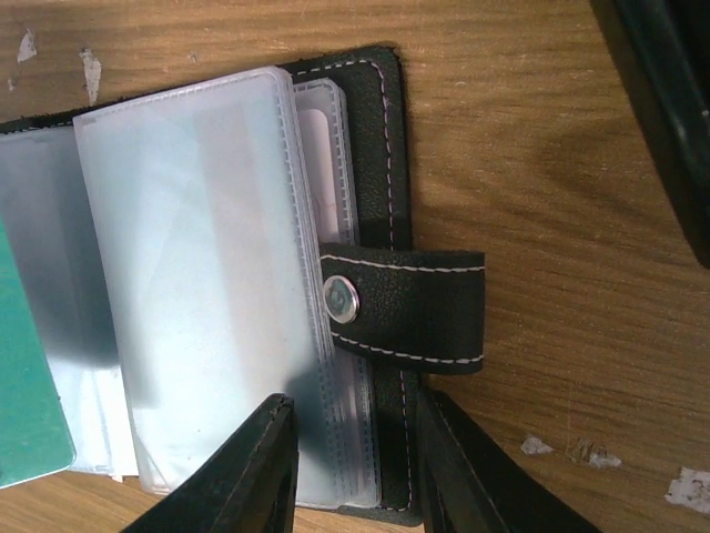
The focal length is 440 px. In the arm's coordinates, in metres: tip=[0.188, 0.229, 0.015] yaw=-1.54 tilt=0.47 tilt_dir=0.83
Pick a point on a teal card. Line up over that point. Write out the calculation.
Teal card: at (22, 379)
Going straight down, the gripper lands at: (358, 417)
Gap right in the image: about -0.071 m
Gap up in the image: about 0.008 m
Image right, in the arm's axes = (cos(yaw), sin(yaw)) = (cos(-1.54), sin(-1.54)) = (0.031, -1.000)
Image up, in the arm's axes = (-sin(yaw), cos(yaw)) = (1.000, 0.031)
Move = gap right * image right + gap up * image up = -0.071 * (0.031, -1.000) + 0.008 * (1.000, 0.031) = (0.006, 0.071) m
Goal = tip + move = (0.188, 0.229) + (0.006, 0.071) = (0.194, 0.300) m
Length of the move = sqrt(0.006^2 + 0.071^2) = 0.071 m
Lined up before the move (within 0.02 m)? 0.071 >= 0.02, so no
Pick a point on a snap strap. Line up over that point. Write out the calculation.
Snap strap: at (411, 312)
Going straight down, the gripper lands at: (358, 417)
Gap right in the image: about 0.014 m
Gap up in the image: about 0.027 m
Image right, in the arm's axes = (cos(yaw), sin(yaw)) = (cos(-1.54), sin(-1.54)) = (0.031, -1.000)
Image up, in the arm's axes = (-sin(yaw), cos(yaw)) = (1.000, 0.031)
Move = gap right * image right + gap up * image up = 0.014 * (0.031, -1.000) + 0.027 * (1.000, 0.031) = (0.027, -0.013) m
Goal = tip + move = (0.188, 0.229) + (0.027, -0.013) = (0.215, 0.216) m
Length of the move = sqrt(0.027^2 + (-0.013)^2) = 0.030 m
Lined up before the move (within 0.02 m)? 0.030 >= 0.02, so no
